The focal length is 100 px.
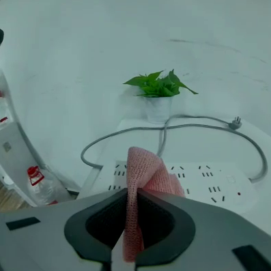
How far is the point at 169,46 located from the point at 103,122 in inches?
17.08

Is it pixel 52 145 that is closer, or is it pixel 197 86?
pixel 197 86

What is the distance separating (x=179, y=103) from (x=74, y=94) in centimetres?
48.6

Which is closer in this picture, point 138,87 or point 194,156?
point 194,156

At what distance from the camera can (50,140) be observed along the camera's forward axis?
597 mm

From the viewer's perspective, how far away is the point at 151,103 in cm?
34.1

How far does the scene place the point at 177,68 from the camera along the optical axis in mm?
351

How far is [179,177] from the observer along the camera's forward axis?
5.12 inches

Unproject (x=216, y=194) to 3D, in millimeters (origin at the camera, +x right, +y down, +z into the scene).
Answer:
(100, 73, 97)

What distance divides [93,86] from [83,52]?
0.530 ft

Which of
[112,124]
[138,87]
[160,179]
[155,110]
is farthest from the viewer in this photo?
[112,124]

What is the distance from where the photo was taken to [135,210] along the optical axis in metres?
0.093

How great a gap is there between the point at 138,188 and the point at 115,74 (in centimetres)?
43.1

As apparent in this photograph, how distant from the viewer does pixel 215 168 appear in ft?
0.438

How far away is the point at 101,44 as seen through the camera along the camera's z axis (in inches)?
13.05

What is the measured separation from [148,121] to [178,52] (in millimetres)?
304

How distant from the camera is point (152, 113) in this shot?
0.366m

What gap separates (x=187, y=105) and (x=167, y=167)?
362 millimetres

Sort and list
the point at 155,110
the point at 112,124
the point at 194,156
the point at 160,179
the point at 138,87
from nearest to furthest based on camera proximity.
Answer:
the point at 160,179
the point at 194,156
the point at 155,110
the point at 138,87
the point at 112,124

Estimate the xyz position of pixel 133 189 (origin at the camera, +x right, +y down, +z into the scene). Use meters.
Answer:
(-0.002, 0.055, 0.098)

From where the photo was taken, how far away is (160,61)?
0.347m

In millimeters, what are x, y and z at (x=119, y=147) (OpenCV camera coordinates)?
(-41, 32, 267)

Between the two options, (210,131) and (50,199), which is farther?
(50,199)
